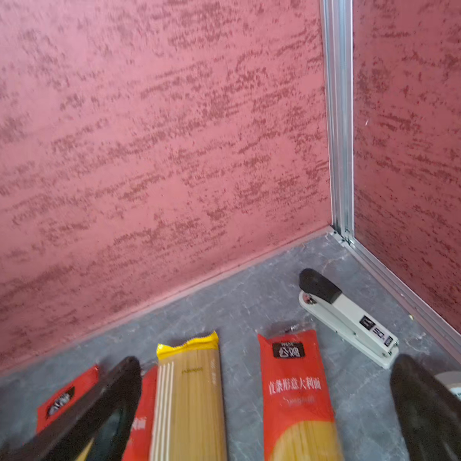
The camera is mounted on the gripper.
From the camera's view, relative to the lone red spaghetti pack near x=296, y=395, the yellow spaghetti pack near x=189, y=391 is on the left.
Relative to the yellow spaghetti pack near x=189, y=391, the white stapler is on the right in the image.
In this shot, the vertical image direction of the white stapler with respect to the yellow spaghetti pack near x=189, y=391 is up.
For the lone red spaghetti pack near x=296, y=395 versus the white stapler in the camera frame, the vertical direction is down.
